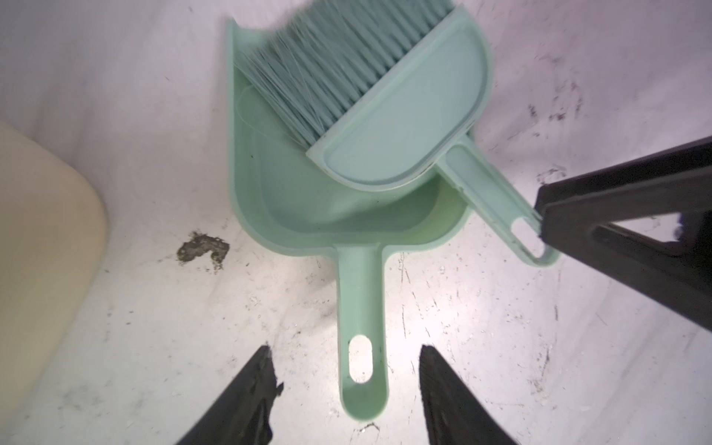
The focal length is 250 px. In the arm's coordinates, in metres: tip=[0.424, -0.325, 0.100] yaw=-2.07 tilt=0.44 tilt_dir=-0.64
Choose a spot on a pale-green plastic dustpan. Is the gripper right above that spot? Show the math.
Pale-green plastic dustpan: pixel (305, 215)
Spot straight below the gripper: (342, 313)
Gap right in the picture: about -0.023 m
Gap up in the picture: about 0.051 m
Picture right, in the arm's axes = (cos(yaw), sin(yaw)) = (cos(-2.07), sin(-2.07)) = (-0.479, -0.878)
Picture up, in the arm's axes = (-sin(yaw), cos(yaw)) = (0.878, -0.479)
Move = gap right * picture right + gap up * picture up = -0.023 * (-0.479, -0.878) + 0.051 * (0.878, -0.479) = (0.056, -0.004) m
Target = tip + move = (0.424, -0.325) + (0.056, -0.004) = (0.480, -0.329) m
Distance to move = sqrt(0.056^2 + (-0.004)^2) = 0.056 m
Lined up (within 0.02 m)? 0.056 >= 0.02, so no
